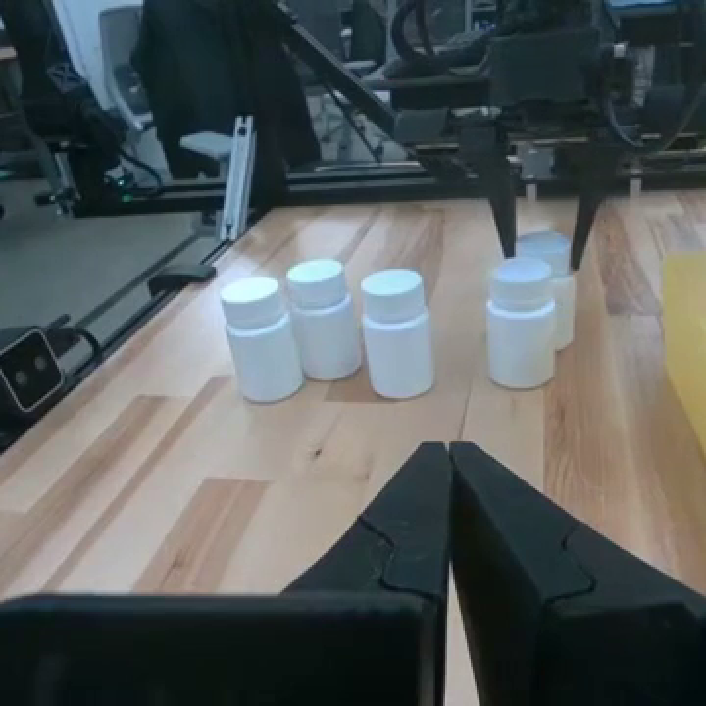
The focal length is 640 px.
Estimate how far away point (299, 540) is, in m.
0.296
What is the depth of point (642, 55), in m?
0.329
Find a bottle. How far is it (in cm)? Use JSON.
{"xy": [269, 379], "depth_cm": 39.2}
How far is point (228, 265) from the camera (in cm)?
62.0
